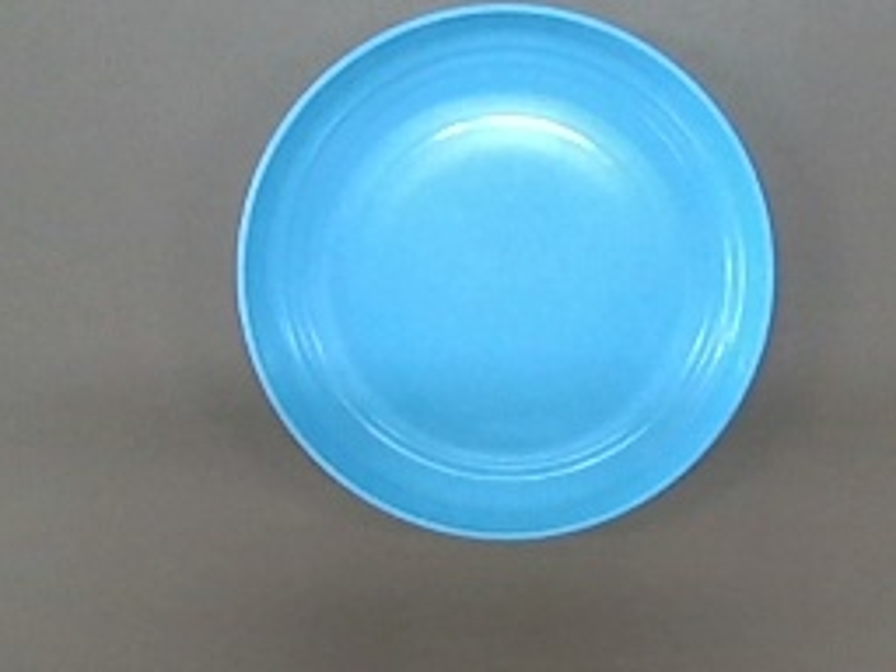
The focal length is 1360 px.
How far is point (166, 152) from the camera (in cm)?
51.7
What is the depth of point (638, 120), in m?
0.502
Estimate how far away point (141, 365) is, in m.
0.535
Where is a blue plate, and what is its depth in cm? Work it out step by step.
Position in the image: (509, 218)
Endpoints: (239, 271), (771, 271)
Apparent span = 771 - 239 = 532 px
Physical span ~ 19.6 cm
Distance = focal length * physical span / apparent span = 1360 * 19.6 / 532 = 50.1 cm
